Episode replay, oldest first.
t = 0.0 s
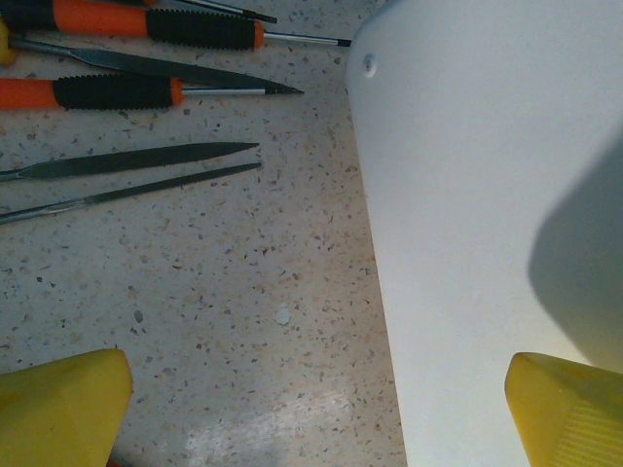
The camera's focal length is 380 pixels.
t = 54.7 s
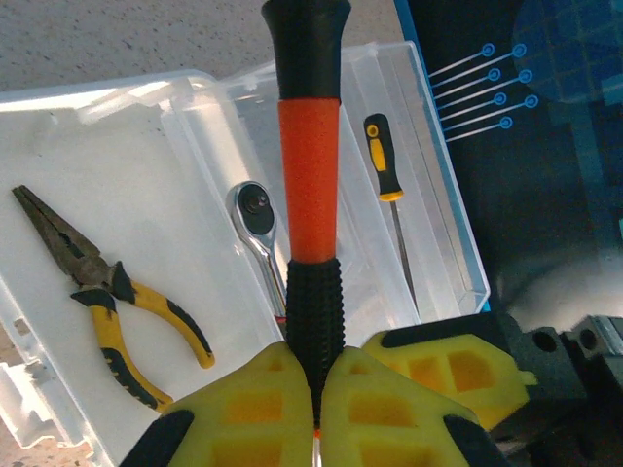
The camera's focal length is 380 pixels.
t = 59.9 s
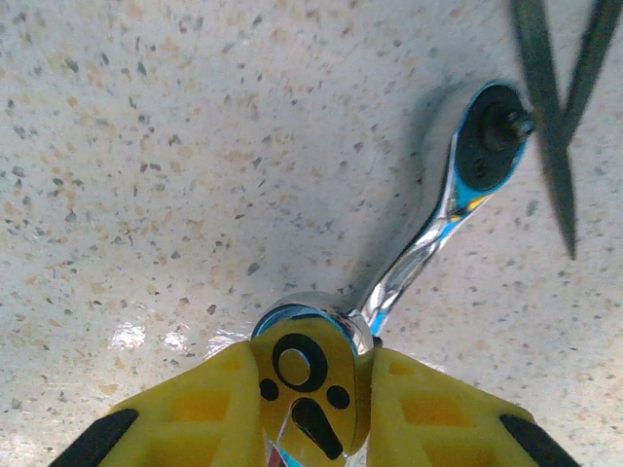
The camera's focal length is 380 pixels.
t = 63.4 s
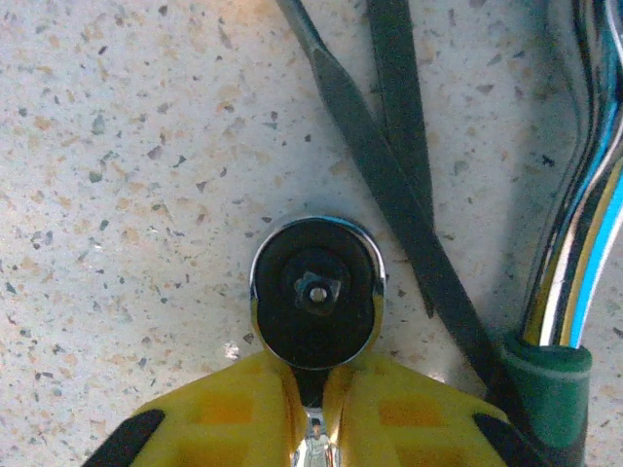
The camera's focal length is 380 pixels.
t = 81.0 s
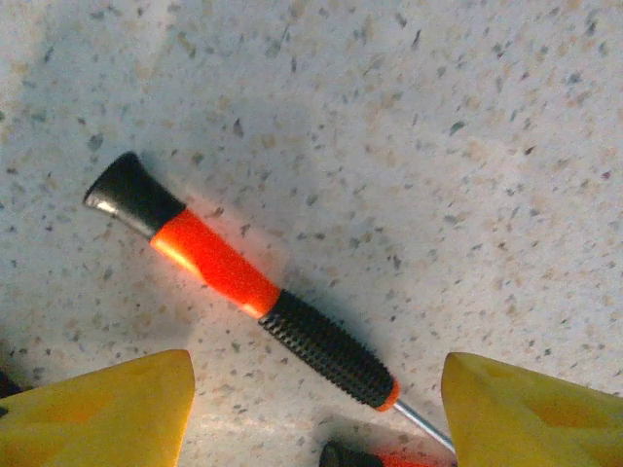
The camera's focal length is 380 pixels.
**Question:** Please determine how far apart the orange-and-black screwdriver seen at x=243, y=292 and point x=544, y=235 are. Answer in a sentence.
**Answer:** Going straight from the orange-and-black screwdriver seen at x=243, y=292 to point x=544, y=235 covers 3.6 in.

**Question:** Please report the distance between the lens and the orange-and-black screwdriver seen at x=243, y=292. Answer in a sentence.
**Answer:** The orange-and-black screwdriver seen at x=243, y=292 has a depth from the camera of 3.8 in.

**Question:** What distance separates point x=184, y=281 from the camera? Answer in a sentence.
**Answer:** Judging by eye, point x=184, y=281 is 3.9 in from the camera.

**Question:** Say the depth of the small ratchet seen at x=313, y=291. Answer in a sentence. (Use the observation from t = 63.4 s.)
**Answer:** Judging by eye, the small ratchet seen at x=313, y=291 is 2.9 in from the camera.

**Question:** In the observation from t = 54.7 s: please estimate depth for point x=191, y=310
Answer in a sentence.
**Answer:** The distance from the camera to point x=191, y=310 comes out to 10.9 in.

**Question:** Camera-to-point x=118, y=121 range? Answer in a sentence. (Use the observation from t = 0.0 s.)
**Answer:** The distance from the camera to point x=118, y=121 comes out to 6.2 in.

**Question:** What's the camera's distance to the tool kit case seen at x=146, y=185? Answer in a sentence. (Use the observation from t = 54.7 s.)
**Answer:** Relative to the camera, the tool kit case seen at x=146, y=185 sits at a depth of 10.5 in.

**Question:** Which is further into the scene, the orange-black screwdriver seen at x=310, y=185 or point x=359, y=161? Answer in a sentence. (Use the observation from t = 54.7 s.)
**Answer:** For the orange-black screwdriver seen at x=310, y=185 versus point x=359, y=161, the deeper object is point x=359, y=161.

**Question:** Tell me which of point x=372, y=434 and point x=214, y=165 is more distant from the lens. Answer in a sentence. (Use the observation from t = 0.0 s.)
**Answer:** Looking at point x=372, y=434 and point x=214, y=165, the one further back is point x=372, y=434.

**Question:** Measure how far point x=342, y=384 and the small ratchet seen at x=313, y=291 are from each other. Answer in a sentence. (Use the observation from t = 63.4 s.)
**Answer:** A string stretched from point x=342, y=384 to the small ratchet seen at x=313, y=291 would measure 0.8 in.

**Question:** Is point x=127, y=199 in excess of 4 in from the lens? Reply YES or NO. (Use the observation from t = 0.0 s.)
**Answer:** YES

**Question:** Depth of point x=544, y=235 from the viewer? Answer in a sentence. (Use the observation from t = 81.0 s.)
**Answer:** Point x=544, y=235 lies at roughly 4.5 in from the camera.

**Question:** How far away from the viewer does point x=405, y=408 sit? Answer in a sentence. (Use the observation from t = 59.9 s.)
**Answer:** The camera sees point x=405, y=408 at a depth of 2.6 in.

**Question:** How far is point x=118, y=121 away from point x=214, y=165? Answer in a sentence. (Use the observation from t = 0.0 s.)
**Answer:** Point x=118, y=121 and point x=214, y=165 sit about 1.7 in from each other.

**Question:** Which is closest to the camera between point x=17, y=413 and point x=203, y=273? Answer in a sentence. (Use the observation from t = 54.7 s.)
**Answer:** Between point x=17, y=413 and point x=203, y=273, the one more in the foreground is point x=17, y=413.

